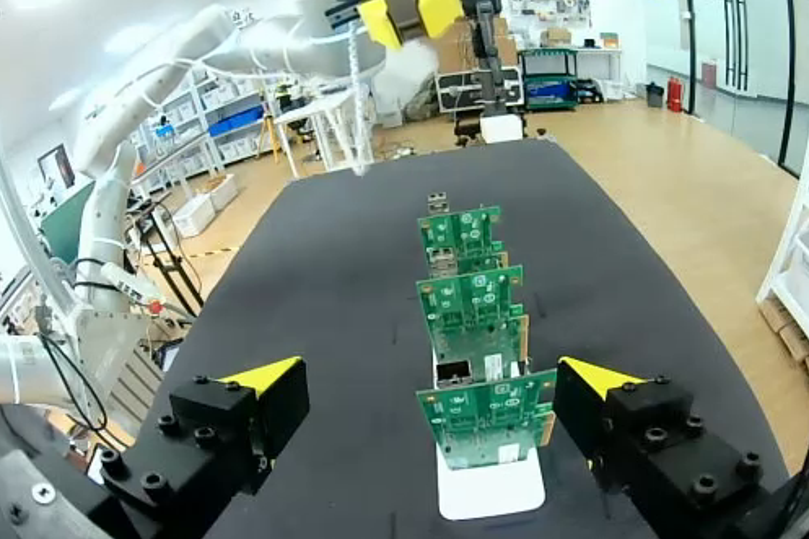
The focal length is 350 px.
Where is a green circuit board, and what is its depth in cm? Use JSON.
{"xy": [459, 245], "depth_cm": 28.0}
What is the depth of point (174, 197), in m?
3.494
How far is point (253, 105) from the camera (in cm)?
394.4
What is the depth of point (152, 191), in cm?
430.9
